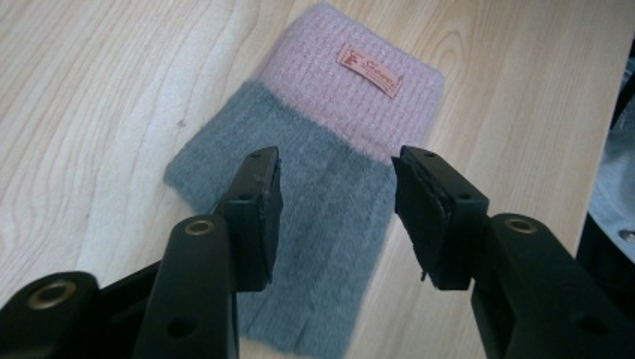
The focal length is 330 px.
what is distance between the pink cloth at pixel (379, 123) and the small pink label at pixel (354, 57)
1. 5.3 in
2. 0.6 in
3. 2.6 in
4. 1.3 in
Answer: 4
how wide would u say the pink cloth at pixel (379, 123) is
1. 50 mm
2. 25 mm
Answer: 1
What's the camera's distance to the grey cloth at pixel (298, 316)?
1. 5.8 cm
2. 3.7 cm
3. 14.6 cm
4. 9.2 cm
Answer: 3
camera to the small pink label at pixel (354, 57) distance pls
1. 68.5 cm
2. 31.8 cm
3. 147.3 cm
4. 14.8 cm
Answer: 4
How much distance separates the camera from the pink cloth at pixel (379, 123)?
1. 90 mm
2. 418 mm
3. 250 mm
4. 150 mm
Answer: 4
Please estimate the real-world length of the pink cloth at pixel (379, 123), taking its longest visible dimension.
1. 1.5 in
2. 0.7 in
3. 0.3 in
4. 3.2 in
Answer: 4
